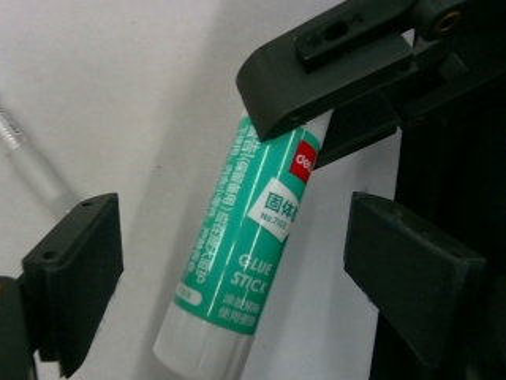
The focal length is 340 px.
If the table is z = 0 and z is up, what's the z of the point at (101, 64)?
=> Around 0.0 centimeters.
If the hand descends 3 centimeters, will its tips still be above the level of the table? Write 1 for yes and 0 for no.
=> 1.
